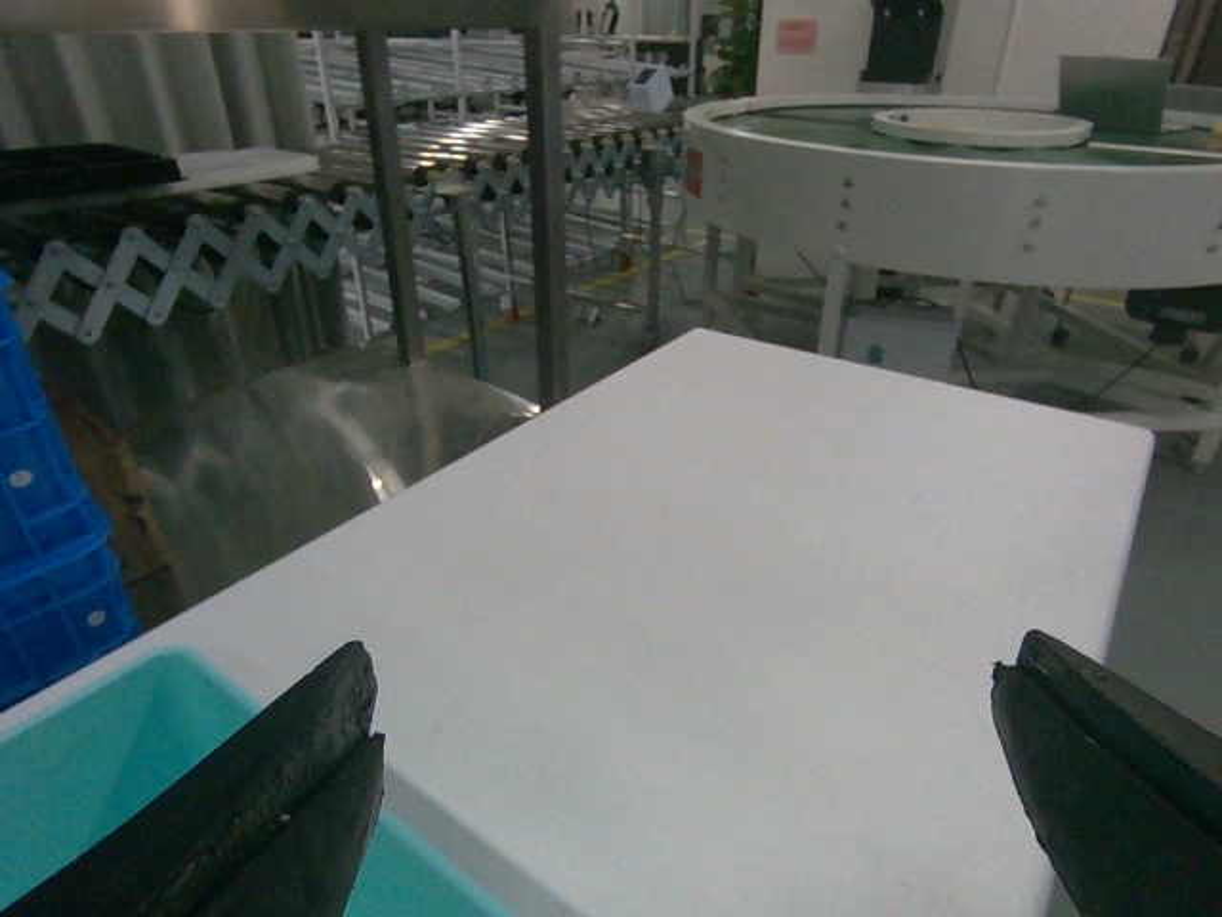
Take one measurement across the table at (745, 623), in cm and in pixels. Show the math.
Real size ≈ 60.9 cm
Opposite edges: (170, 623), (1114, 623)
Apparent size = 1114 - 170 = 944 px
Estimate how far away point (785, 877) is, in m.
0.348
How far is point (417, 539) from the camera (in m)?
0.572
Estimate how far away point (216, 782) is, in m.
0.075
